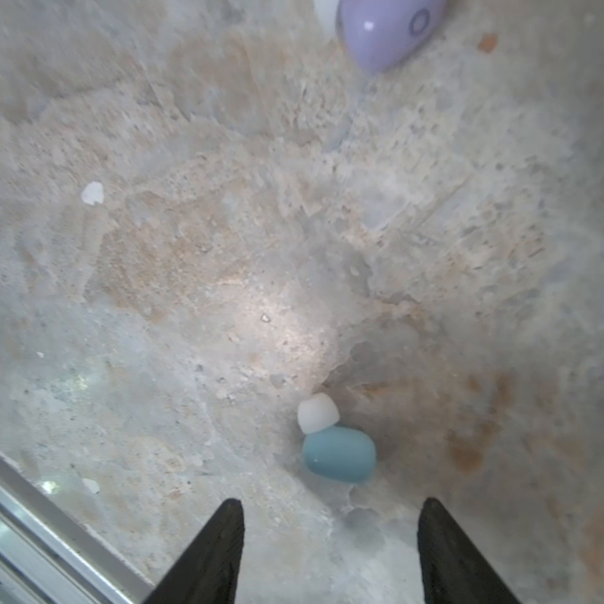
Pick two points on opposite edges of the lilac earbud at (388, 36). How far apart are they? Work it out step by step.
True span ≈ 1.8 cm
Edge pixels: (342, 36), (428, 36)
Span in the image = 428 − 342 = 86 px
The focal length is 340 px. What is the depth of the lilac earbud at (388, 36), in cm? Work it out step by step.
Distance = focal length × true span ÷ span in the image = 340 × 1.8 ÷ 86 = 7.1 cm
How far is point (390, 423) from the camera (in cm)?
10.2
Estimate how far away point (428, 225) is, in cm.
8.7
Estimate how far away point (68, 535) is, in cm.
15.5
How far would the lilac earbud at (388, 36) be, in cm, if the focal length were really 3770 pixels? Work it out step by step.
Distance = focal length × true span ÷ span in the image = 3770 × 1.8 ÷ 86 = 78.9 cm
